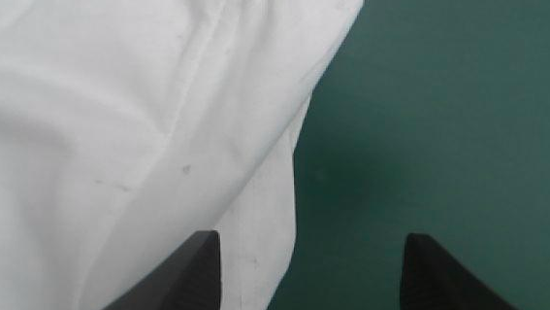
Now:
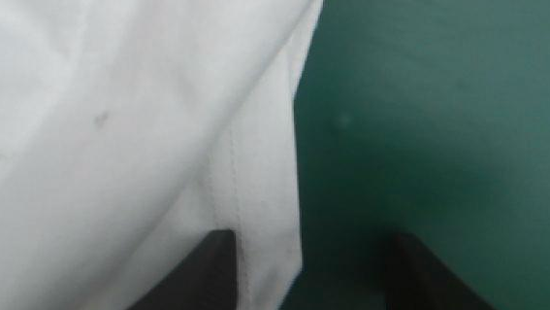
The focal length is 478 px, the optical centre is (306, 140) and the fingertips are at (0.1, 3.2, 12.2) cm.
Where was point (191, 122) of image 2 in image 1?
[236, 170]
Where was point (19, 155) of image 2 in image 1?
[138, 189]
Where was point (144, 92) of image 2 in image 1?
[210, 153]
